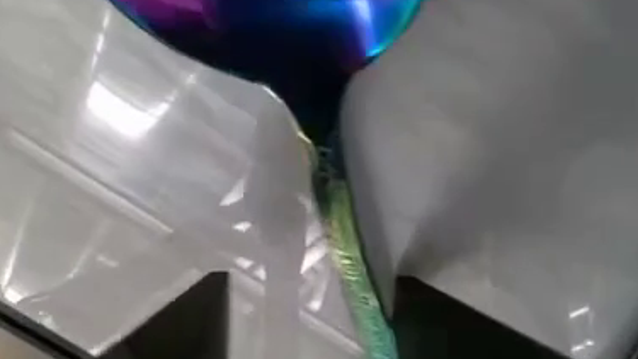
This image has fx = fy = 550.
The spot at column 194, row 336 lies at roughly 3 in from the camera.
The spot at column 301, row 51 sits 3 in from the camera.
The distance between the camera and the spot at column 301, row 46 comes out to 3 in.
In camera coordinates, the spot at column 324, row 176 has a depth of 4 in.
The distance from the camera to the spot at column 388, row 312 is 4 in.
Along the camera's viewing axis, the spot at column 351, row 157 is 4 in out.
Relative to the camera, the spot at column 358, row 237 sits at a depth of 4 in.
